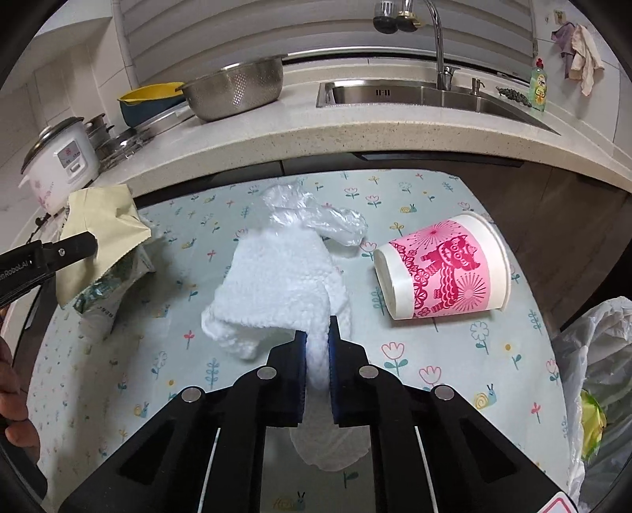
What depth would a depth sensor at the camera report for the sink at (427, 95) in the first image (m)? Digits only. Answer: 0.577
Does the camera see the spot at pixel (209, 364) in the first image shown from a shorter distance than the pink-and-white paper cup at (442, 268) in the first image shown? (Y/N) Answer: N
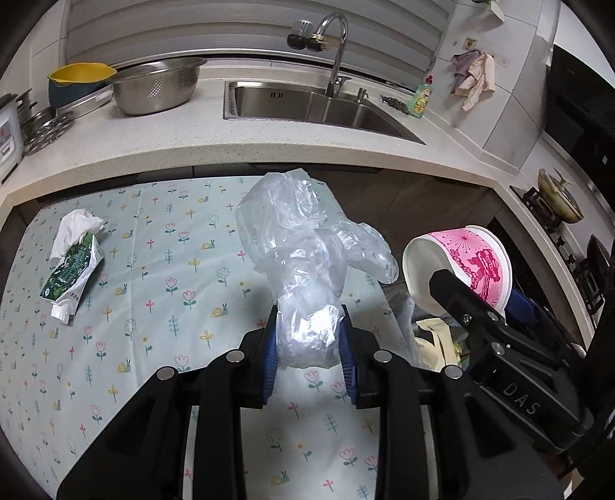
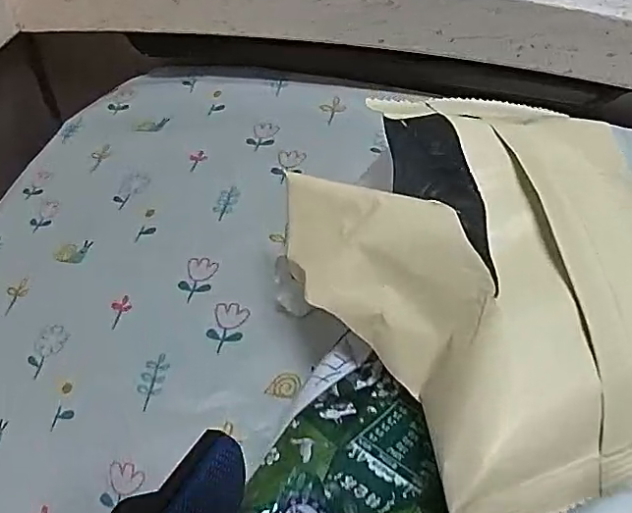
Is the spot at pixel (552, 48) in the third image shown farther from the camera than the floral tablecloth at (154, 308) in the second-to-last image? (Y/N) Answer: Y
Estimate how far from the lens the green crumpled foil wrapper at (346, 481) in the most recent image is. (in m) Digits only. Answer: 0.153
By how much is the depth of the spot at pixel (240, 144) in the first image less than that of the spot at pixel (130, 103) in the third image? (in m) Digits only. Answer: 0.068
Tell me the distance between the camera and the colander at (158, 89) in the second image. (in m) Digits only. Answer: 0.352
